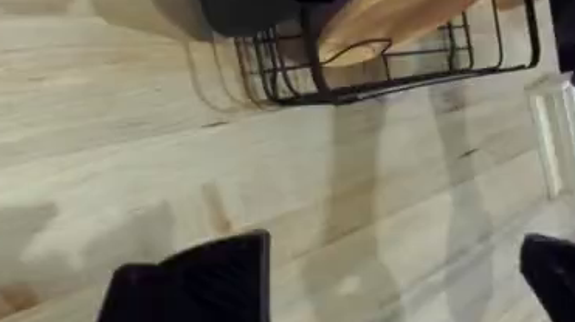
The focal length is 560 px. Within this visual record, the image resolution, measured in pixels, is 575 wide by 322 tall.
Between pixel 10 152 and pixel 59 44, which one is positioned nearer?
pixel 10 152

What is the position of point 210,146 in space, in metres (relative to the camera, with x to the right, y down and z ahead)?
(-0.064, -0.012, 0.467)

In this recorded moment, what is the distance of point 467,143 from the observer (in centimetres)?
75.3

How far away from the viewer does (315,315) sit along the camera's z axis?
1.742 feet

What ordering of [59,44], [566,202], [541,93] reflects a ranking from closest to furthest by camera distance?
[59,44] < [541,93] < [566,202]

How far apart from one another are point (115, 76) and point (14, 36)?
0.236ft

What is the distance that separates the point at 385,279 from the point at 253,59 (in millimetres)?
276

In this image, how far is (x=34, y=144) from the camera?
370 mm

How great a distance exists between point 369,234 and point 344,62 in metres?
0.181

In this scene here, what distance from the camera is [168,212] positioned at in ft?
1.423

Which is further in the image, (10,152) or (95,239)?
(95,239)

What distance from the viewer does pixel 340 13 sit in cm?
46.0

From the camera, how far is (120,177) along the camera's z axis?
409 mm

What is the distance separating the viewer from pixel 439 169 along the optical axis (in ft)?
2.307

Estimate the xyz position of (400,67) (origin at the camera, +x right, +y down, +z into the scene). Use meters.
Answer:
(0.130, -0.107, 0.661)

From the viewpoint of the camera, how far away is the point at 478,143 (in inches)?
30.40

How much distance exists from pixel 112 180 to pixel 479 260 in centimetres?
52.8

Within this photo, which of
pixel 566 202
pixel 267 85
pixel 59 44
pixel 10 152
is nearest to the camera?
pixel 10 152

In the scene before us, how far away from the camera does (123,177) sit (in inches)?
16.16

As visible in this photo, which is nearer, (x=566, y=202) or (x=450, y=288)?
(x=450, y=288)

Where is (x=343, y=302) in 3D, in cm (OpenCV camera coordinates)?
(5.6, 14.3, 56.0)

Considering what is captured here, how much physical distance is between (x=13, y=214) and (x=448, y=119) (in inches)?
21.21

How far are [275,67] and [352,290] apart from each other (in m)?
0.236
